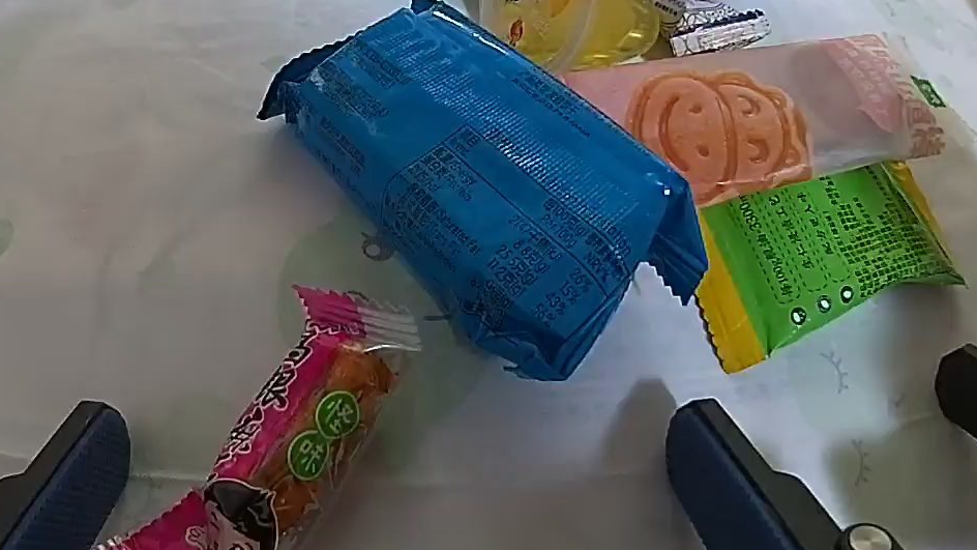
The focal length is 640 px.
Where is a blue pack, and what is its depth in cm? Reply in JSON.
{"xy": [517, 199], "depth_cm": 11.1}
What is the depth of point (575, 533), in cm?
10.1
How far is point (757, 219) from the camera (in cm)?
12.8
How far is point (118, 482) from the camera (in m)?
0.102
